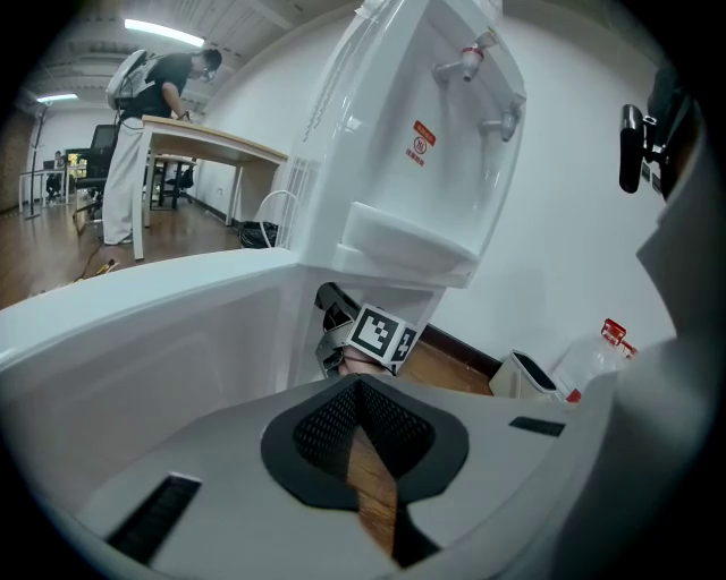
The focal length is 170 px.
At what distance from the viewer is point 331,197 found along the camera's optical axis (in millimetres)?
115

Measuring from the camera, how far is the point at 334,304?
28.3cm

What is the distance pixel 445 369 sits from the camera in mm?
673

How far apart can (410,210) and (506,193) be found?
219 mm

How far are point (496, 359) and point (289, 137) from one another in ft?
6.388

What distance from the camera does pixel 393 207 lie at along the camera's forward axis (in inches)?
6.49

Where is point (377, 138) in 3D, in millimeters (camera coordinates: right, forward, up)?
(14, 118, 127)

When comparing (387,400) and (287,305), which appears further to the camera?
(287,305)

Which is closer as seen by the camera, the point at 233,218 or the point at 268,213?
the point at 268,213

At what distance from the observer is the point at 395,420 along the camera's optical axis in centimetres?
6.9

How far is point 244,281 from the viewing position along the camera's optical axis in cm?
9.4

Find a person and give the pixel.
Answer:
(124, 181)

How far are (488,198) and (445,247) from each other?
18.6 centimetres

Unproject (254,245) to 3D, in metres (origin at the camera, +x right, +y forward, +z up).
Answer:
(-0.416, 0.602, 0.170)

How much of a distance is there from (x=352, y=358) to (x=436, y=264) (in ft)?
0.556

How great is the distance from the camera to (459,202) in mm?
207

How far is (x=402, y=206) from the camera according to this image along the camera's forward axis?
169 millimetres

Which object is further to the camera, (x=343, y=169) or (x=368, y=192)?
(x=368, y=192)
